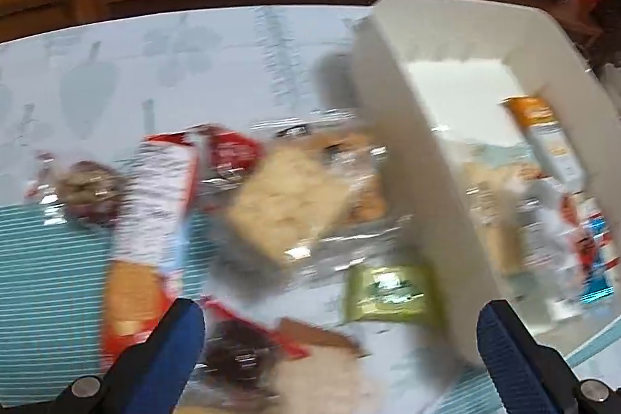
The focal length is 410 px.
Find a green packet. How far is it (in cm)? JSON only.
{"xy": [392, 292], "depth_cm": 28.3}
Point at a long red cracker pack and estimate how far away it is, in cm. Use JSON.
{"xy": [153, 226], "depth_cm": 22.1}
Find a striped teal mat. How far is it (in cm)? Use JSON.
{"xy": [7, 279], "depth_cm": 22.7}
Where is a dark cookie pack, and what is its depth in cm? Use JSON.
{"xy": [239, 352], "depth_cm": 23.8}
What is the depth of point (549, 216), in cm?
28.2
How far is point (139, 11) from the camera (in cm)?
84.2
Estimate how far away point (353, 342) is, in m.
0.265
